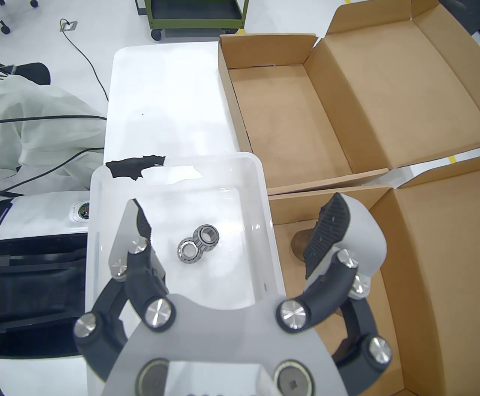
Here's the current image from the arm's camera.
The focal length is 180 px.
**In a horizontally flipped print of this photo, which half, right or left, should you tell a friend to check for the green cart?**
right

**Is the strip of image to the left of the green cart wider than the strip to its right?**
no

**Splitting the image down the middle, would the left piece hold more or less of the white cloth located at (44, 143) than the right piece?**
more

